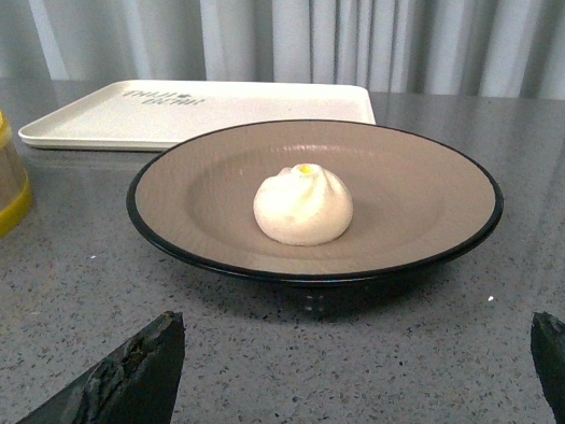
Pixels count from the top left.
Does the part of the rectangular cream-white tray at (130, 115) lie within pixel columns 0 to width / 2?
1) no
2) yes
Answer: 2) yes
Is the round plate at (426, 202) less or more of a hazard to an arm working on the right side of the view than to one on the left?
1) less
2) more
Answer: 2) more
